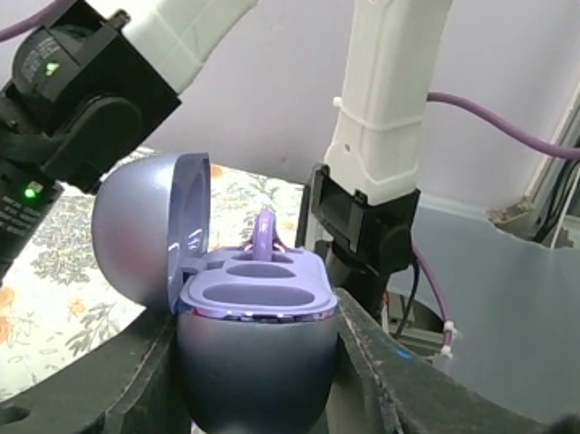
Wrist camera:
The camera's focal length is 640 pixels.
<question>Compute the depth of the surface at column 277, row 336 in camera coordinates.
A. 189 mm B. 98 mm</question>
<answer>B</answer>
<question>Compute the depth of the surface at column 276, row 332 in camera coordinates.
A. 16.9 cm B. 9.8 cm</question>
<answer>B</answer>
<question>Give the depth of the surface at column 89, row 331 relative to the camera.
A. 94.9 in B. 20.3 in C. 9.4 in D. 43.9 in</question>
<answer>B</answer>
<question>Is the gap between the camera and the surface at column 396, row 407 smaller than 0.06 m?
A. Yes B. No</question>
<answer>B</answer>
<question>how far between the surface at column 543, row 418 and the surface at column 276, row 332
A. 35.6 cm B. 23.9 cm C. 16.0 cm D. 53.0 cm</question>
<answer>D</answer>
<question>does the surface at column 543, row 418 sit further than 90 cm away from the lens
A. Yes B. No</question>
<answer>B</answer>
